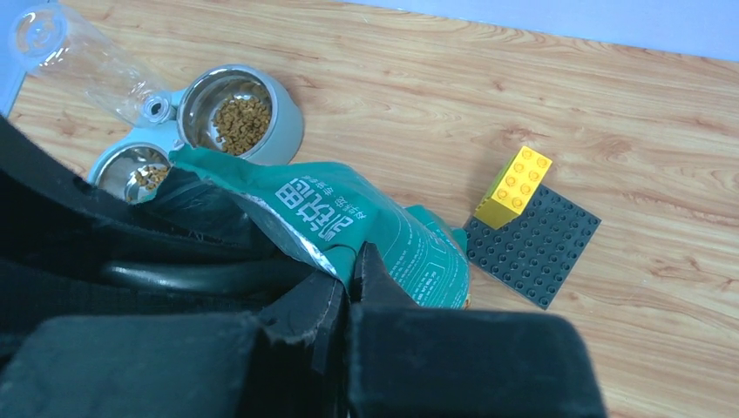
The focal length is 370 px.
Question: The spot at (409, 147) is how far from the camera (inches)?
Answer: Close to 19.4 inches.

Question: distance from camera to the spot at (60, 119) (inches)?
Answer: Estimated at 22.1 inches.

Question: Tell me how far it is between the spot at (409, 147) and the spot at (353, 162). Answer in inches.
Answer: The distance is about 3.0 inches.

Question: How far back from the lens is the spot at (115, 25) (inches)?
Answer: The camera is 22.9 inches from the spot at (115, 25).

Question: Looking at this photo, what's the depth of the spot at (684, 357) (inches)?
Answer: Approximately 16.3 inches.

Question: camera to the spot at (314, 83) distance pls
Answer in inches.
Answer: Looks like 20.7 inches.

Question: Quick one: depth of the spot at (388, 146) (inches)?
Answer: Around 19.5 inches.

